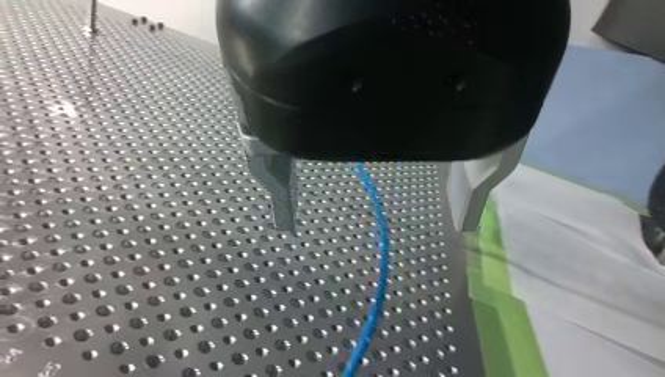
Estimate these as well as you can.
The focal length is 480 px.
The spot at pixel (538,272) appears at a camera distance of 48 centimeters.
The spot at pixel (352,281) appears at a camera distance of 36 centimeters.
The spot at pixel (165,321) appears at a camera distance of 28 centimeters.
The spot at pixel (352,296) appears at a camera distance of 35 centimeters.
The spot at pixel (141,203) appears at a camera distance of 36 centimeters.
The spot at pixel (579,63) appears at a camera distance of 111 centimeters.
